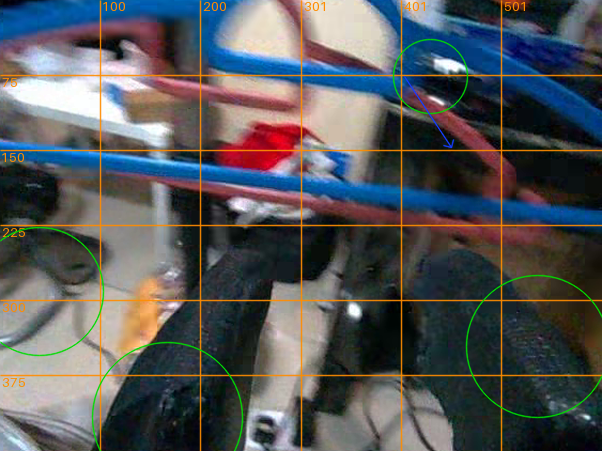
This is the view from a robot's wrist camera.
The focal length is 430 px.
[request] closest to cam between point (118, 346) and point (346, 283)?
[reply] point (346, 283)
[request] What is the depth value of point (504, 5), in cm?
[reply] 90.5
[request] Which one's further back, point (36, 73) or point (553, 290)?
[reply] point (36, 73)
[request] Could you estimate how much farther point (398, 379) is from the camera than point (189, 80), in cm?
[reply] 79.9
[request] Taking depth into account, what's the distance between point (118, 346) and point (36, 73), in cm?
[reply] 83.2
